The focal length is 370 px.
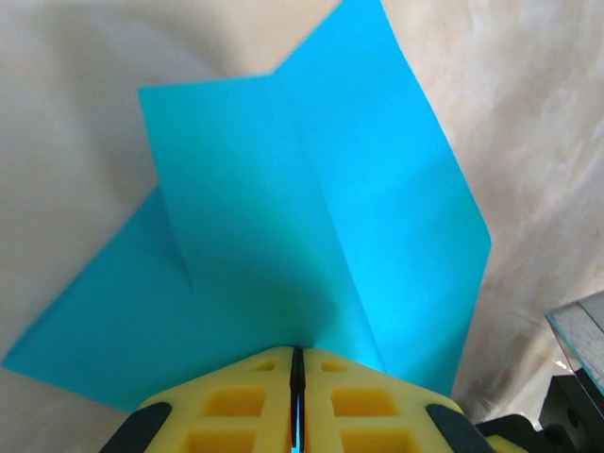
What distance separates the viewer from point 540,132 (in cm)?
13.6

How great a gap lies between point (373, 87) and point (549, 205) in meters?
0.120

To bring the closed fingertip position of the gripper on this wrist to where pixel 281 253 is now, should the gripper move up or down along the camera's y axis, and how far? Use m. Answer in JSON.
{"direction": "up", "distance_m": 0.029}

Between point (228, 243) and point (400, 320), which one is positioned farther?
point (400, 320)

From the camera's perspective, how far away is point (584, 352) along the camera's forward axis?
10.5cm

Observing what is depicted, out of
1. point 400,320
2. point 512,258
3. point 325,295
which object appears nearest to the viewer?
point 325,295

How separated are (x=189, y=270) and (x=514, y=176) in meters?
0.123

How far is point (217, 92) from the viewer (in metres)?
0.066

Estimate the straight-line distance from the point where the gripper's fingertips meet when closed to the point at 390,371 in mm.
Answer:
45

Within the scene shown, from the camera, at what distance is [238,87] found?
0.224 ft

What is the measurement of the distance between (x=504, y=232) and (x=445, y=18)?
0.086 m

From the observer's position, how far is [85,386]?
6.8cm

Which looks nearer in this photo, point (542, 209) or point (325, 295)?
point (325, 295)

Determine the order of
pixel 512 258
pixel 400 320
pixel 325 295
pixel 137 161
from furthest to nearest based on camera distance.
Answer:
1. pixel 512 258
2. pixel 400 320
3. pixel 325 295
4. pixel 137 161

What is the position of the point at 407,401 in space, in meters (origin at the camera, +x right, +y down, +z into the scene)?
(0.020, 0.030, 0.065)

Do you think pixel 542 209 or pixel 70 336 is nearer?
pixel 70 336

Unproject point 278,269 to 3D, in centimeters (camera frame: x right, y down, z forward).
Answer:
(-0.4, 0.9, 8.2)

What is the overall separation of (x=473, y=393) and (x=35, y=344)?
0.588 feet

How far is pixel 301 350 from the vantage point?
88 millimetres

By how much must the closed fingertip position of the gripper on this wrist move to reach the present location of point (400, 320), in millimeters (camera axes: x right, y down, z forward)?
(33, -5, 25)

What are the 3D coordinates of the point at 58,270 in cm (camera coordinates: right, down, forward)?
(-3.9, 0.7, 6.1)

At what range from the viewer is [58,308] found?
0.204 ft

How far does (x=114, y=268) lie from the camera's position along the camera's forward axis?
65 mm

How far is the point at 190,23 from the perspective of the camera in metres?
0.061

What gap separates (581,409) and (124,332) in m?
0.165

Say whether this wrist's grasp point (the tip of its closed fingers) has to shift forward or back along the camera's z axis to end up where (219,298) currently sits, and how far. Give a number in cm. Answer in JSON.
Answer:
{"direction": "back", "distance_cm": 1.7}
